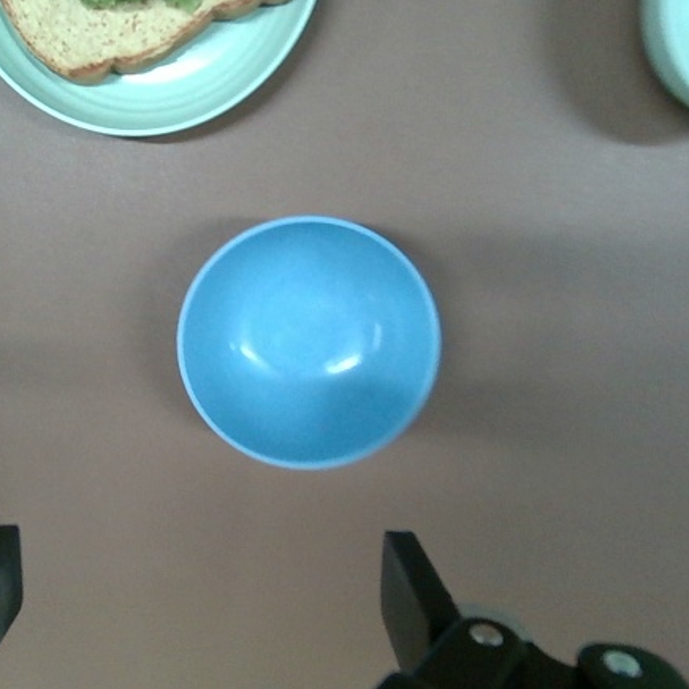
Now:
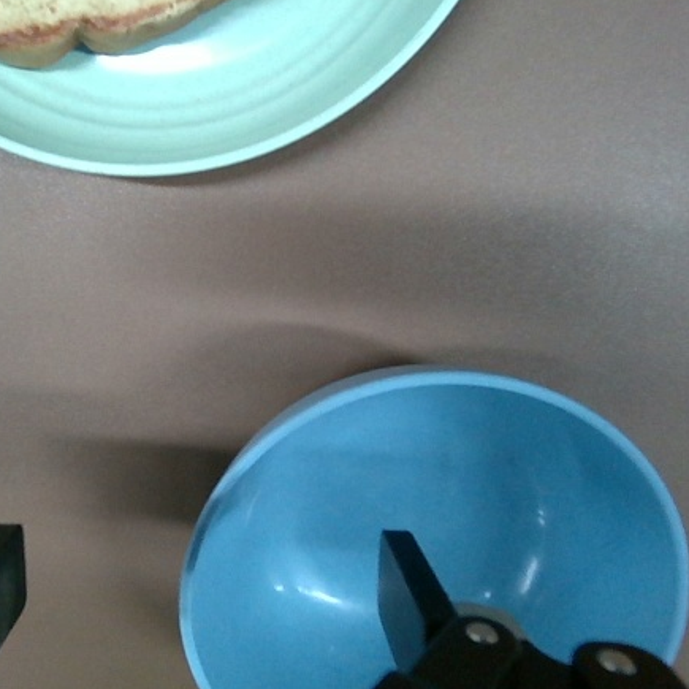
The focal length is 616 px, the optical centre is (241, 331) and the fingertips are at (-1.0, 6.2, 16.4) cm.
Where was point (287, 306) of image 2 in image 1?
[230, 205]
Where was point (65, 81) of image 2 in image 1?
[107, 91]
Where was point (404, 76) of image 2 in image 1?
[286, 73]
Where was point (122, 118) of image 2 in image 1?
[138, 107]
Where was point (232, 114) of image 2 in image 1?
[195, 101]
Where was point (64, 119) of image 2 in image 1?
[107, 110]
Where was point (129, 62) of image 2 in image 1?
[139, 78]
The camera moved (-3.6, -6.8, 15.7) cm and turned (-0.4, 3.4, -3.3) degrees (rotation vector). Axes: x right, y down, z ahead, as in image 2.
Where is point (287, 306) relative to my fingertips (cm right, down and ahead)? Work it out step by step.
Same point in image 1: (230, 205)
Lens distortion: small
Corrected for the turn = (230, 205) rotated by (0.4, -3.4, 3.3) degrees = (201, 199)
Shift in y = 199 − 306 = -107 px
Pixels from centre = 199 − 331 = -132 px
Depth = (focal length × move down − pixels from centre × move ahead) ÷ shift = (616 × (-6.8) − (-132) × 15.7) ÷ (-107) = (-4188.8 − (-2072.4)) ÷ (-107) = -2116.4 ÷ (-107) = 19.8 cm
Right of the camera = (x − centre x) × depth ÷ focal length = (287 − 241) × 19.8 ÷ 616 = 1.5 cm
Down from the camera = (y − centre y) × depth ÷ focal length = (306 − 331) × 19.8 ÷ 616 = -0.8 cm
Offset = (right, down, depth) − fingertips = (1.5, -0.8, 19.8) − (-1.0, 6.2, 16.4) = (2.5, -7.0, 3.4) cm
Between the fingers? no
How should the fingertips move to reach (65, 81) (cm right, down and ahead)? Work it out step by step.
Same point in image 1: (107, 91)
Lens distortion: small, but the point shifts too little to triangulate reliably
Estimated depth ≈ 18.1 cm
Right of the camera = (x − centre x) × depth ÷ focal length = (65 − 241) × 18.1 ÷ 616 = -5.2 cm
Down from the camera = (y − centre y) × depth ÷ focal length = (81 − 331) × 18.1 ÷ 616 = -7.3 cm
Offset = (right, down, depth) − fingertips = (-5.2, -7.3, 18.1) − (-1.0, 6.2, 16.4) = (-4.2, -13.5, 1.7) cm
Between the fingers? no
